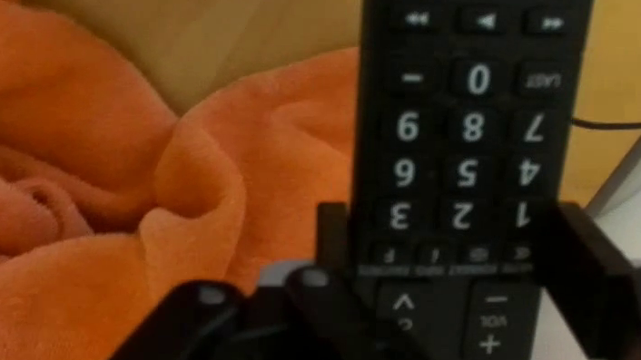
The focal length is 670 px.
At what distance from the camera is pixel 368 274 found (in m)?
0.154

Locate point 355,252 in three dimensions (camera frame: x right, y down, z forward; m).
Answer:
(0.008, 0.017, 0.153)

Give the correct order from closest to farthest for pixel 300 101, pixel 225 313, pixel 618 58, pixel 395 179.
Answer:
1. pixel 225 313
2. pixel 395 179
3. pixel 300 101
4. pixel 618 58

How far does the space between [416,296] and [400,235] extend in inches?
0.63

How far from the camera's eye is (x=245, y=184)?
29.3 cm

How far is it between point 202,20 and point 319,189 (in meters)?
0.107

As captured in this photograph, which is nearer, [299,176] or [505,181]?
[505,181]

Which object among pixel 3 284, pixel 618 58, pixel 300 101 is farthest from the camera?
pixel 618 58

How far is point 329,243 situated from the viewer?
5.57 inches

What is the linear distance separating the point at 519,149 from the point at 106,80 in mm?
217

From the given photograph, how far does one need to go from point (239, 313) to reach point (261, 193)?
17.6 cm

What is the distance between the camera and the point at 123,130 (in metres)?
0.313

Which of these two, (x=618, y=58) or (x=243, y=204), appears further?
(x=618, y=58)

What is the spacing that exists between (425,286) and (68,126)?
210 mm

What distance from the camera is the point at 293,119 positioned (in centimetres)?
31.1

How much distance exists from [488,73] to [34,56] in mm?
216

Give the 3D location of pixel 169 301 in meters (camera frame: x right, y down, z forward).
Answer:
(-0.026, 0.021, 0.116)

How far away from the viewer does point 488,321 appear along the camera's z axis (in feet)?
0.525

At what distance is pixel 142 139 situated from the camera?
31.6 cm

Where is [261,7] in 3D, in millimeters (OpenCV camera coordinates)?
(-29, -85, 327)

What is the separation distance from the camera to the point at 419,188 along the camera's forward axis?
0.148 m

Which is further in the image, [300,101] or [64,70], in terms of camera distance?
[300,101]

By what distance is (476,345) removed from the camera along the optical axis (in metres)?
0.163
